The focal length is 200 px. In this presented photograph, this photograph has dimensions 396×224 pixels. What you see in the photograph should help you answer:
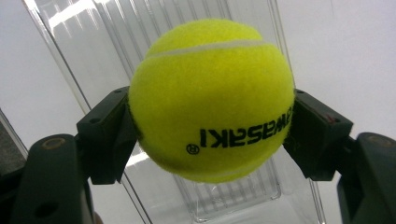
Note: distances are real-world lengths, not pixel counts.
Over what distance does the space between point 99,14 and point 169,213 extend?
0.185 meters

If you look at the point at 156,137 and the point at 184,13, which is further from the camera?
the point at 184,13

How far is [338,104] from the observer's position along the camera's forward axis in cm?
17.7

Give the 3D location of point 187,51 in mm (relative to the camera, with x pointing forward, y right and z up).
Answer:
(57, -3, 17)

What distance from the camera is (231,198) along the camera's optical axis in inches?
7.77

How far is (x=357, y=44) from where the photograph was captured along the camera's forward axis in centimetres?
16.3

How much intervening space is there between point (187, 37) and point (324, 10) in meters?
0.149

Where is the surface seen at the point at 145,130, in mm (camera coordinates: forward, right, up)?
(66, -17, -6)

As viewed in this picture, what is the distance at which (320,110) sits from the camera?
0.073 metres

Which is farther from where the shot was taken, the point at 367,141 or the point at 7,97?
the point at 7,97

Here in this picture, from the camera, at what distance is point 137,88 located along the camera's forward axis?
0.066 m

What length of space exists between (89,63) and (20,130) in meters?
0.087

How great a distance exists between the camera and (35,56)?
156mm

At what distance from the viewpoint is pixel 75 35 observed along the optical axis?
0.502 feet

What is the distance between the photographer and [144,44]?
0.514ft

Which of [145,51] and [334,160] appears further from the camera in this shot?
[145,51]

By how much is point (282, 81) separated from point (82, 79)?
15.7 cm
